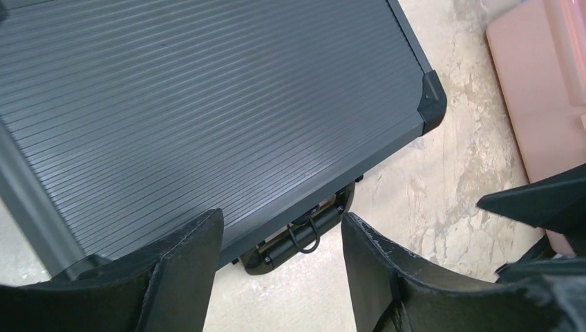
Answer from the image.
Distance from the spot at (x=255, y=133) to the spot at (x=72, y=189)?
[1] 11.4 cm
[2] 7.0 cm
1

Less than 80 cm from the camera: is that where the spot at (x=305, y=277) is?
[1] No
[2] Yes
2

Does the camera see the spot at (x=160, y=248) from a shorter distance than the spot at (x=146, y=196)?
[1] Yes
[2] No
1

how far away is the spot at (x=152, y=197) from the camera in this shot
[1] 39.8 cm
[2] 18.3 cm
2

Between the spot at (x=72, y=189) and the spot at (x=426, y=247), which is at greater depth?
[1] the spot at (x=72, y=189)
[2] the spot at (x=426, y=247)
2

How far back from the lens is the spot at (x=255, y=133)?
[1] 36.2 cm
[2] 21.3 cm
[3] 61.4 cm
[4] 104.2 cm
2

